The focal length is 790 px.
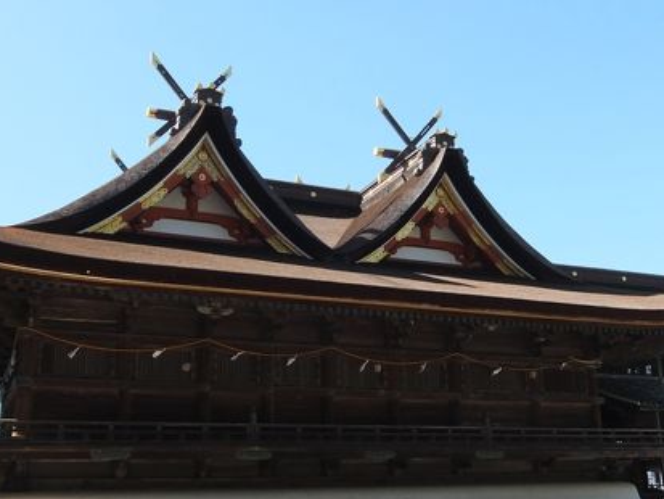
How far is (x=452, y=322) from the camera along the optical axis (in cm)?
1722

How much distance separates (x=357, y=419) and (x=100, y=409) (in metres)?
5.47

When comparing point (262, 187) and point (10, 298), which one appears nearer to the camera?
point (10, 298)

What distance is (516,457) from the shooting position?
17928mm

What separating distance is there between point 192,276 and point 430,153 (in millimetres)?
10531

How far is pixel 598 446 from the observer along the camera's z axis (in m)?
18.1

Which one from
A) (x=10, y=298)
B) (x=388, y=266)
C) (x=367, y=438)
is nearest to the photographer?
(x=10, y=298)

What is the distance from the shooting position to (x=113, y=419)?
1459 cm

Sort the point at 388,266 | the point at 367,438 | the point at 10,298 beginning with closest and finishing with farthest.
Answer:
the point at 10,298 < the point at 367,438 < the point at 388,266

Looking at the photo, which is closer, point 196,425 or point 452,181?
point 196,425

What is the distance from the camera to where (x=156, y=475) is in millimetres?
14949

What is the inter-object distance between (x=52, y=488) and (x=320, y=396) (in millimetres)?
5580

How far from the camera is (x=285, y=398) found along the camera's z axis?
1626 centimetres

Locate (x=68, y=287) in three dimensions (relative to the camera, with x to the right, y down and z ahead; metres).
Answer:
(-4.36, 0.62, 12.92)

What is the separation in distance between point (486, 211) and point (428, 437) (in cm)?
677

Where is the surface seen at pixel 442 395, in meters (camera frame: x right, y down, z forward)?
(2.48, 3.26, 17.73)

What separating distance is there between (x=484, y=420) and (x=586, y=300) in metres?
3.62

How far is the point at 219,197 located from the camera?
60.2ft

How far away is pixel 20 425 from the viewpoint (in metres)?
13.1

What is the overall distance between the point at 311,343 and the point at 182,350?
2759 millimetres

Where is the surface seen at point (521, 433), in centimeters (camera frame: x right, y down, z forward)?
(433, 421, 1814)

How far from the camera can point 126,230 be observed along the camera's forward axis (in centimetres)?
1707

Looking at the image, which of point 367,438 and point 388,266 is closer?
point 367,438
